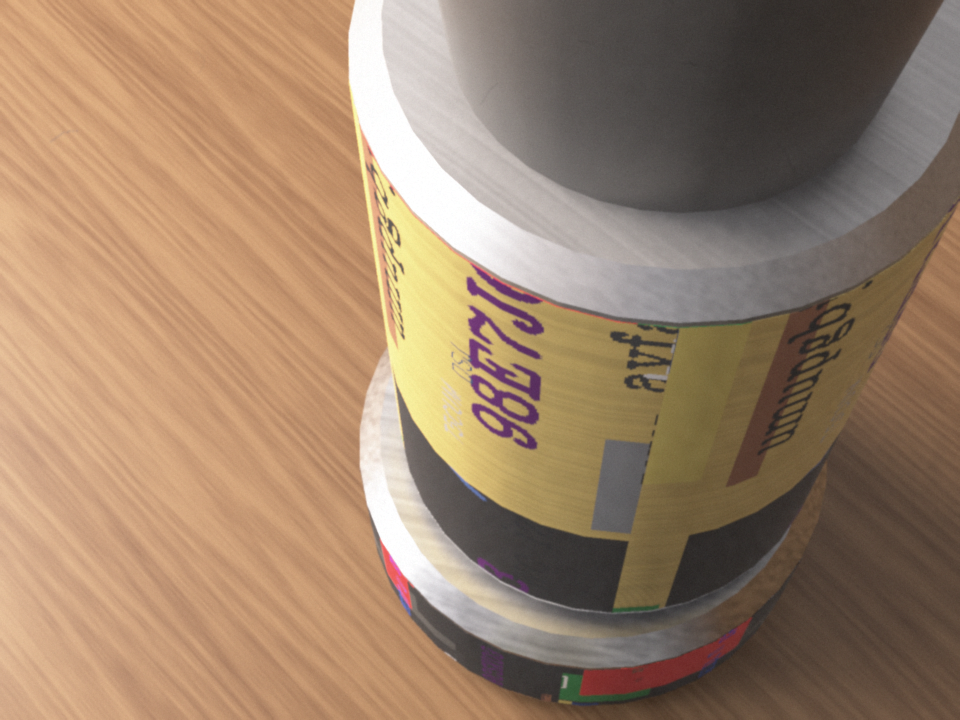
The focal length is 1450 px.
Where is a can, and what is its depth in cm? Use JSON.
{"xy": [630, 331], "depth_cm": 15.3}
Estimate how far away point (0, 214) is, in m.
0.325
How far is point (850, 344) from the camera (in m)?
0.169
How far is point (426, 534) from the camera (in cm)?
25.2
